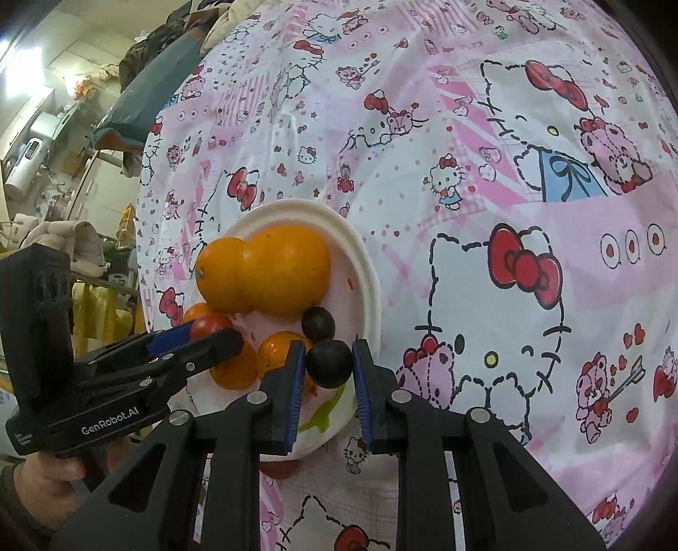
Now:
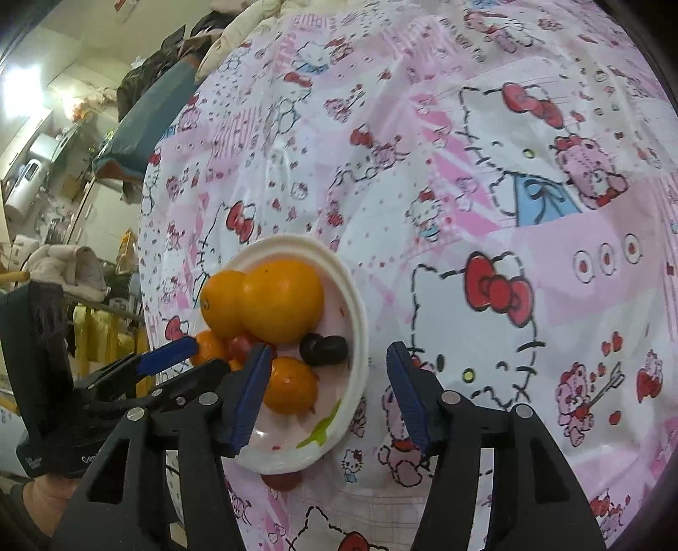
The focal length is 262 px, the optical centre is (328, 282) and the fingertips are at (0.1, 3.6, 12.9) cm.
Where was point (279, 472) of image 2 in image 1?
[277, 459]
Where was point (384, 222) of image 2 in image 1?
[400, 189]
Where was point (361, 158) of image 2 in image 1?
[375, 123]
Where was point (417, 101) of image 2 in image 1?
[435, 71]
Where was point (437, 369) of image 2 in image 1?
[456, 351]
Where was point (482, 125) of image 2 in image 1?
[505, 98]
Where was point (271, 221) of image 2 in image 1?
[276, 187]
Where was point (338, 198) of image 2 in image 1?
[349, 162]
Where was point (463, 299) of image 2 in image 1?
[487, 273]
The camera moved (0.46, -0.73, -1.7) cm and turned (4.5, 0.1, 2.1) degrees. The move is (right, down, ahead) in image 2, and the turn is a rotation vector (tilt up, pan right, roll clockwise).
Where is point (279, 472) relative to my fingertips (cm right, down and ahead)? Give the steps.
Same point in image 1: (277, 459)
Lens distortion: too large to triangulate
Depth ≈ 14.5 cm
Right of the camera ≈ -3.4 cm
Down from the camera ≈ 13.3 cm
From the fingertips = (right, down, depth) − fingertips = (-3.4, 13.3, 14.5) − (0.1, 3.6, 12.9) = (-3.5, 9.7, 1.6) cm
Between the fingers? no
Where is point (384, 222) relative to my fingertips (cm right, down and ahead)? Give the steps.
Same point in image 1: (400, 189)
Lens distortion: too large to triangulate
Depth ≈ 18.0 cm
Right of the camera ≈ 4.0 cm
Down from the camera ≈ -4.2 cm
From the fingertips = (right, down, depth) − fingertips = (4.0, -4.2, 18.0) − (0.1, 3.6, 12.9) = (3.9, -7.8, 5.1) cm
Between the fingers? no
